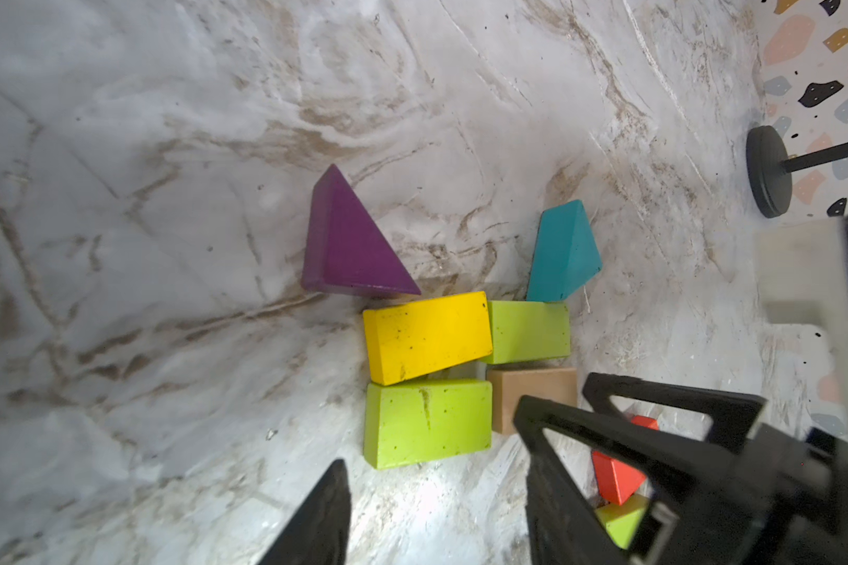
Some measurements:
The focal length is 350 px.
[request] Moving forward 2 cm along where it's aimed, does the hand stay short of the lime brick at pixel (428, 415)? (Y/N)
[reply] Y
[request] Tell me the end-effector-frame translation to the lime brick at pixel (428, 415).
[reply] 0.4 cm to the left / 3.3 cm down / 4.9 cm forward
